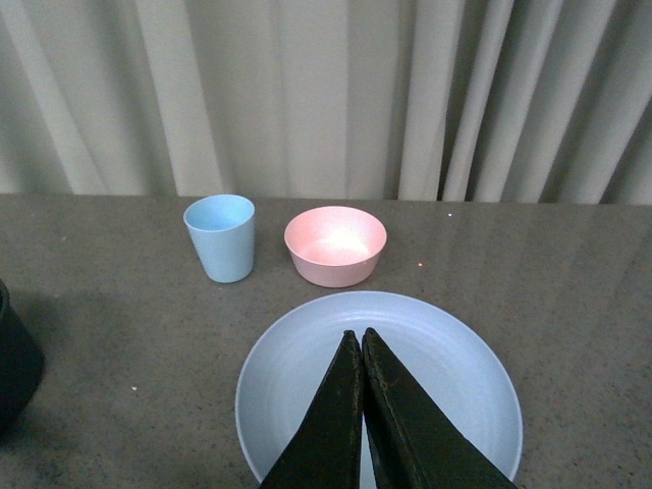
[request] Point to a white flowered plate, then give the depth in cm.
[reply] The camera can't see the white flowered plate from here.
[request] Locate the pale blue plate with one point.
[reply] (294, 397)
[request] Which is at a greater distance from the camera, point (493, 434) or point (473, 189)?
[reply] The farther one is point (473, 189).
